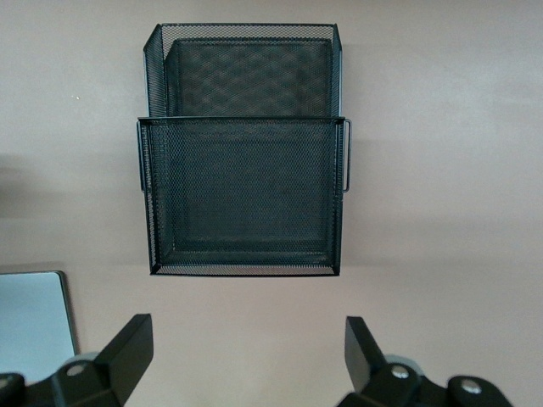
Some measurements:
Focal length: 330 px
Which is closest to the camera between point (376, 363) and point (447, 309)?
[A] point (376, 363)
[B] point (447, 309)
A
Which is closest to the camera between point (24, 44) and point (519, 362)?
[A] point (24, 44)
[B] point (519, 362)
A
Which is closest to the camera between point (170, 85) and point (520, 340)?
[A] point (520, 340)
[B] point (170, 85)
B
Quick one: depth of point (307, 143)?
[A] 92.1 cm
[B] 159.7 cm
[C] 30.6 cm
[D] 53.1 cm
D
